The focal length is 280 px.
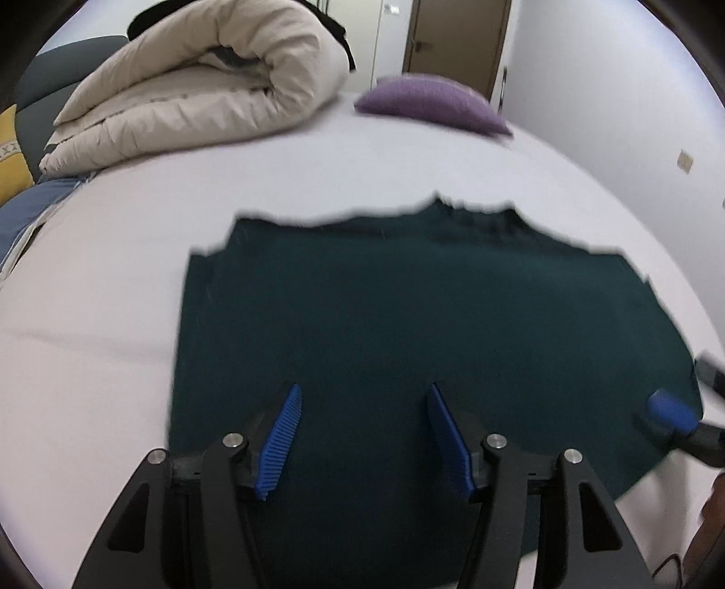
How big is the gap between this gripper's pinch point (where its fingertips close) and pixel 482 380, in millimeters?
62

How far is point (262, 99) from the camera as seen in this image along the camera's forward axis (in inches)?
13.10

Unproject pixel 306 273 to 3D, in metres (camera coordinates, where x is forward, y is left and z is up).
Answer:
(0.167, 0.034, 0.024)

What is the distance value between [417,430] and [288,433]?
5.5 centimetres

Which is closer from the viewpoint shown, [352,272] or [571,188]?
[352,272]

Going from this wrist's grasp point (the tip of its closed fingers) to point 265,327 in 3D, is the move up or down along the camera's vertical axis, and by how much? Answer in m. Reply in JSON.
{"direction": "up", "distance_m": 0.027}

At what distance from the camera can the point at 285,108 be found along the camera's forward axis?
0.34 m

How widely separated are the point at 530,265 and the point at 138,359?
11.66 inches

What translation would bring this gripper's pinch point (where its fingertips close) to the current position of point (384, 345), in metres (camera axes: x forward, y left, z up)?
(0.009, -0.011, 0.019)

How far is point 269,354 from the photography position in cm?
13.2

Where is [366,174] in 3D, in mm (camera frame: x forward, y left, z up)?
(309, -4, 169)

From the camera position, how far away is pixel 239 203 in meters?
0.25

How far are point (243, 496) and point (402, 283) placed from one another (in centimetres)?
14.0

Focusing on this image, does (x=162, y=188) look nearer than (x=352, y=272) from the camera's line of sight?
No

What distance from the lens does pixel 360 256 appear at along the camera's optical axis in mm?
181

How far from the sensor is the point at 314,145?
1.242ft

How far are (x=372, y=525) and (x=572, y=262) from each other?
27.8 centimetres

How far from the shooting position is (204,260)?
0.17 metres

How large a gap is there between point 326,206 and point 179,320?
171 millimetres

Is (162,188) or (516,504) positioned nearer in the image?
(516,504)

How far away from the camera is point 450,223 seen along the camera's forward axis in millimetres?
234

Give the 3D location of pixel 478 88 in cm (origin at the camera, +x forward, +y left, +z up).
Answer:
(163.3, -99.0, 191.5)

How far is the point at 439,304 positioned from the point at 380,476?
100 mm

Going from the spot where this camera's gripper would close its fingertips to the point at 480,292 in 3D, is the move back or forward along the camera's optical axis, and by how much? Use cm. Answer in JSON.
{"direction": "forward", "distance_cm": 3.5}

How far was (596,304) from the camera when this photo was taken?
0.565 feet

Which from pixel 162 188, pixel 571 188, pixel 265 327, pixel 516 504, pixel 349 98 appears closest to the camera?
pixel 516 504

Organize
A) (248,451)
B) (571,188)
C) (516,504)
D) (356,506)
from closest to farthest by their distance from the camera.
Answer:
(516,504), (248,451), (356,506), (571,188)
